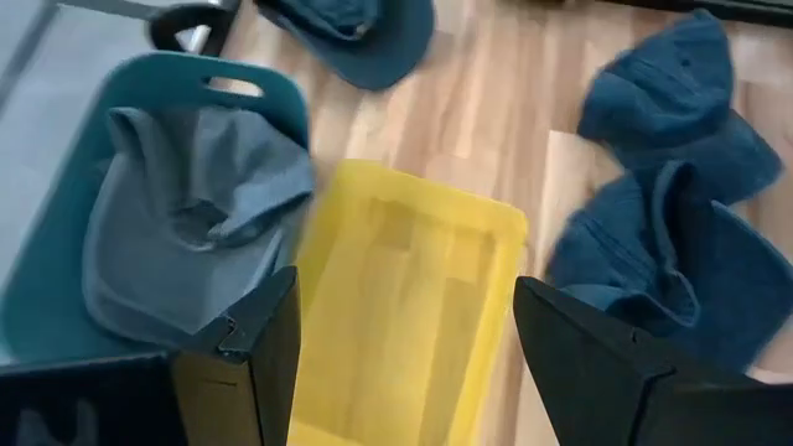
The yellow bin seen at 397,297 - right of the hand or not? no
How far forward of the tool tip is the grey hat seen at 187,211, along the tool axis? That'd be 26.1 cm.
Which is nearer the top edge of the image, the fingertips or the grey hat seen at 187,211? The grey hat seen at 187,211 is closer to the top edge than the fingertips.
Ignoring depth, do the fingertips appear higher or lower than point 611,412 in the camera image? In the camera image, the fingertips appear higher than point 611,412.
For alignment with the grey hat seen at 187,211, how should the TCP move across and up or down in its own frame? The in-plane displacement from the gripper axis to the grey hat seen at 187,211 amounts to 21.1 cm left and 5.9 cm down.
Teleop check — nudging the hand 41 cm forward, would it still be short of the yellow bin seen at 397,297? no
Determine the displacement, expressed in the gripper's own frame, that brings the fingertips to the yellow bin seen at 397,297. Move the gripper 1.4 cm left, 15.4 cm down and 26.5 cm forward.
